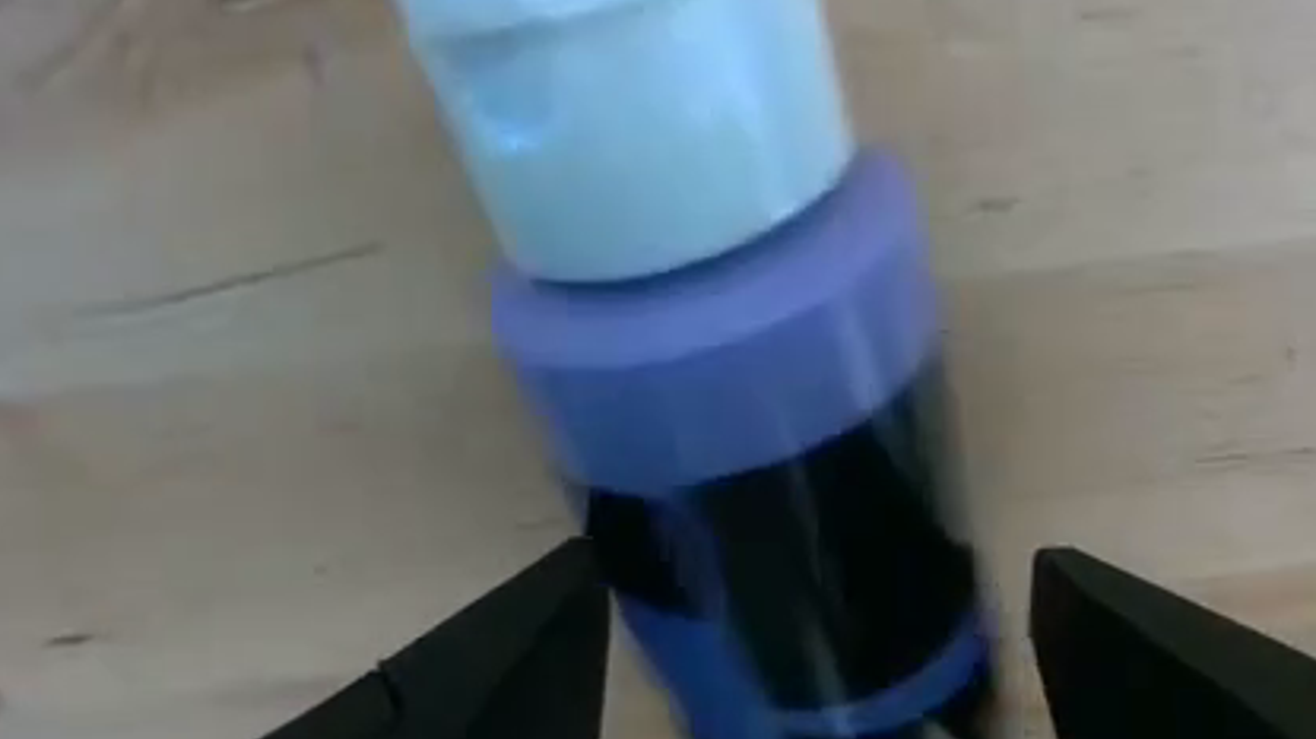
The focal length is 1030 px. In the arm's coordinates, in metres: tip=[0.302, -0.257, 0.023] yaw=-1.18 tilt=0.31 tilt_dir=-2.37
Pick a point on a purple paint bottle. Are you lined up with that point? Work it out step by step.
Purple paint bottle: at (768, 505)
Going straight down, the gripper lands at: (823, 585)
Gap right in the picture ≈ -0.009 m
Gap up in the picture ≈ 0.028 m
Picture right, in the arm's axes = (cos(yaw), sin(yaw)) = (cos(-1.18), sin(-1.18)) = (0.381, -0.925)
Picture up, in the arm's axes = (-sin(yaw), cos(yaw)) = (0.925, 0.381)
Move = gap right * picture right + gap up * picture up = -0.009 * (0.381, -0.925) + 0.028 * (0.925, 0.381) = (0.022, 0.019) m
Goal = tip + move = (0.302, -0.257) + (0.022, 0.019) = (0.324, -0.238) m
Distance to move = sqrt(0.022^2 + 0.019^2) = 0.029 m
Lined up (within 0.02 m)? 0.029 >= 0.02, so no
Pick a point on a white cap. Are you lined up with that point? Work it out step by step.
White cap: at (629, 49)
Going straight down, the gripper lands at: (823, 585)
Gap right in the picture ≈ -0.017 m
Gap up in the picture ≈ 0.060 m
Picture right, in the arm's axes = (cos(yaw), sin(yaw)) = (cos(-1.18), sin(-1.18)) = (0.381, -0.925)
Picture up, in the arm's axes = (-sin(yaw), cos(yaw)) = (0.925, 0.381)
Move = gap right * picture right + gap up * picture up = -0.017 * (0.381, -0.925) + 0.060 * (0.925, 0.381) = (0.049, 0.039) m
Goal = tip + move = (0.302, -0.257) + (0.049, 0.039) = (0.351, -0.218) m
Distance to move = sqrt(0.049^2 + 0.039^2) = 0.063 m
Lined up (within 0.02 m)? 0.063 >= 0.02, so no
